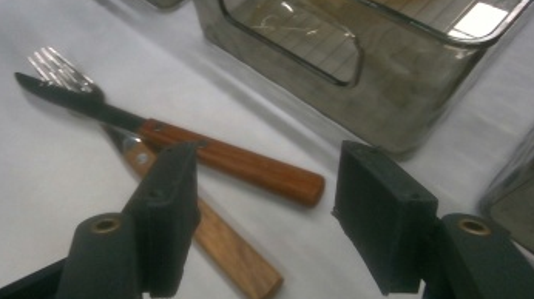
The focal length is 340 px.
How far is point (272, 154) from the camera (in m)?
0.173
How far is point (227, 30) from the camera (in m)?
0.191
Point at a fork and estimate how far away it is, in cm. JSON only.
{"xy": [256, 278], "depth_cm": 13.4}
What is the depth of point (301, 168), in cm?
15.7
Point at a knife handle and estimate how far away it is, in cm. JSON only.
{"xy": [286, 179], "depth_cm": 15.2}
